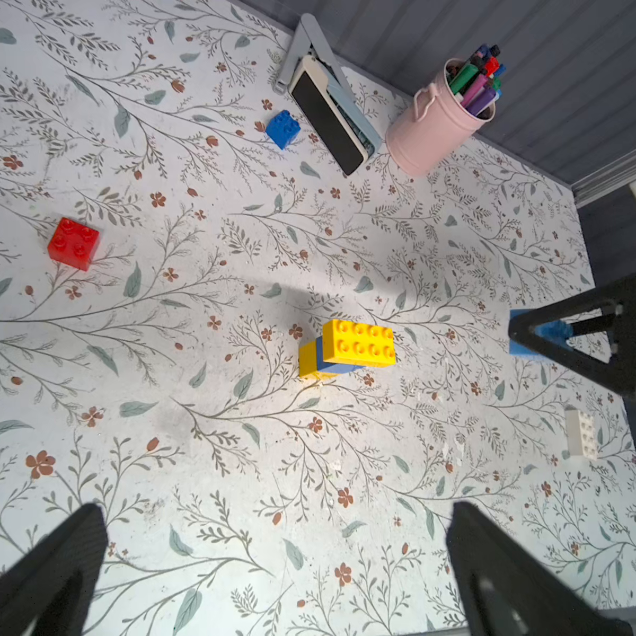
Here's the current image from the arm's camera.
If the lens is focused on the blue toy block @ column 283, row 126, should I tell the photographer to turn the focus nearer or farther to sharpen the yellow brick @ column 357, row 343? Answer: nearer
Is the claim 'the yellow brick @ column 357, row 343 is nearer the camera than the blue toy block @ column 283, row 126' false? Answer: no
